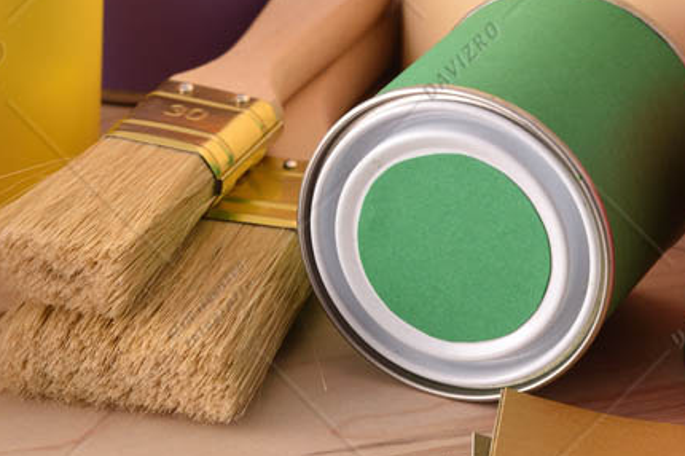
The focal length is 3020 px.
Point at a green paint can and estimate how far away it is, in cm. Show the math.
Pixel: (505, 192)
Endpoints: (352, 340), (666, 39)
Span in the image = √((666 - 352)² + (340 - 39)²) = 435 px
Real span ≈ 10.1 cm
Depth = focal length × real span / span in the image = 3020 × 10.1 / 435 = 70.1 cm
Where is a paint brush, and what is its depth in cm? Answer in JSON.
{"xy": [183, 141], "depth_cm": 74.5}
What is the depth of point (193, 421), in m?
0.706
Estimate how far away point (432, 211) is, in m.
0.703
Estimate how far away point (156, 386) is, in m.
0.701
